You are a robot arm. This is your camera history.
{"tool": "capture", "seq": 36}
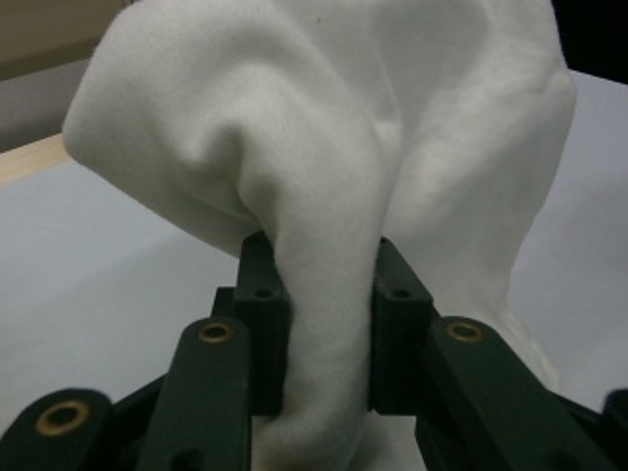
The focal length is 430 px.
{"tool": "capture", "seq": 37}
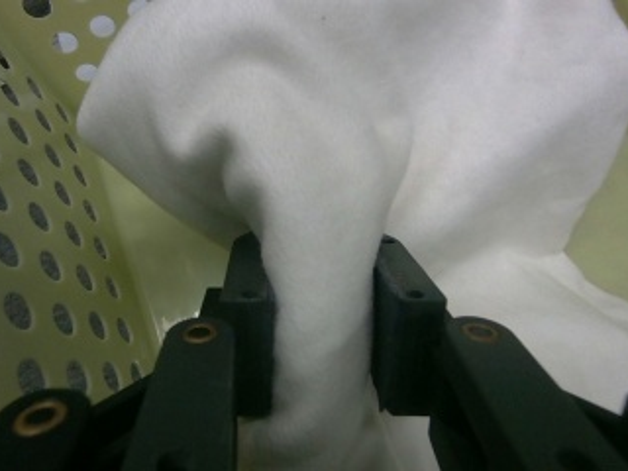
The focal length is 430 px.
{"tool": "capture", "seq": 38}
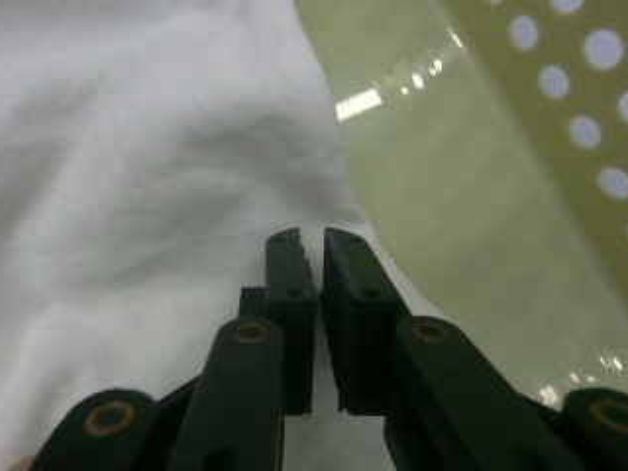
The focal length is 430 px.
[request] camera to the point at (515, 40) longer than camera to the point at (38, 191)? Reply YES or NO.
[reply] YES.
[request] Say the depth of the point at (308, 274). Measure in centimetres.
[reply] Approx. 8.8 cm.
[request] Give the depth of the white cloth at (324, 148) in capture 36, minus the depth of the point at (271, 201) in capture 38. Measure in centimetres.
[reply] -2.8 cm.
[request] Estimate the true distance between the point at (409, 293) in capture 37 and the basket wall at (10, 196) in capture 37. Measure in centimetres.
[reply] Approx. 9.8 cm.
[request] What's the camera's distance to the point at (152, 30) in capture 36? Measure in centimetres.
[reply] Approx. 7.8 cm.
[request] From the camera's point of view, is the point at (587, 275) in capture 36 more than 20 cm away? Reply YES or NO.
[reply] YES.
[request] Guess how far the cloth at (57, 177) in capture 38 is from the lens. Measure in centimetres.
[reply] Approx. 9.8 cm.
